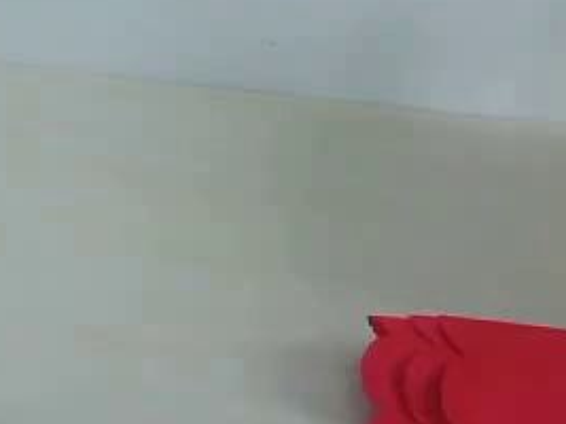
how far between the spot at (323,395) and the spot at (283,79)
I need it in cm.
30.5

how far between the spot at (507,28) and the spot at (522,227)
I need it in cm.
15.5

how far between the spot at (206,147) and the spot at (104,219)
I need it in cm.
10.2

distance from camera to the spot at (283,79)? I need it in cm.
68.0

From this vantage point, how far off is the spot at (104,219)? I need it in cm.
52.5

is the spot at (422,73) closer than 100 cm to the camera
yes

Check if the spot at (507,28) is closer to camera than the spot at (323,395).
no

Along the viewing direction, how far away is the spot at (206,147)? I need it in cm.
60.6

